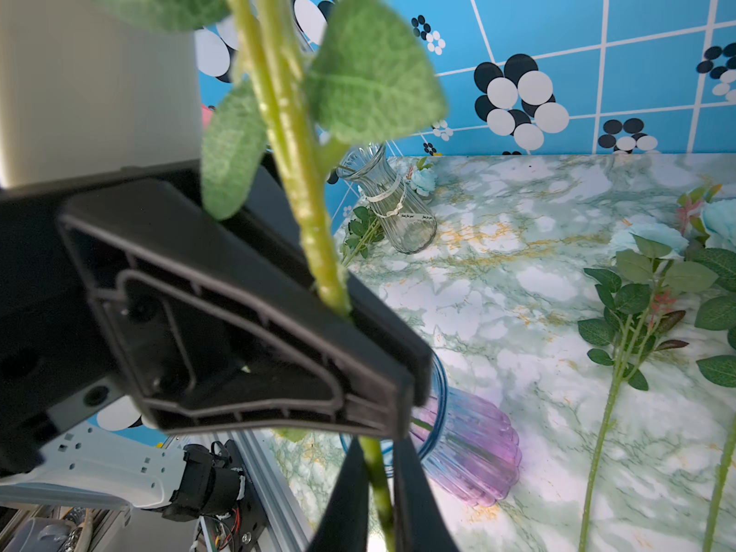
Question: Which one is more in the foreground, the surface at x=87, y=92 or the surface at x=579, y=221?
Answer: The surface at x=87, y=92 is closer to the camera.

Question: From where this photo was taken, how far away is the surface at x=649, y=306?
Answer: I'd say 13.3 in.

Question: Is the distance from the camera to the surface at x=596, y=420 greater than the distance to the surface at x=111, y=140? (Y/N)
Answer: Y

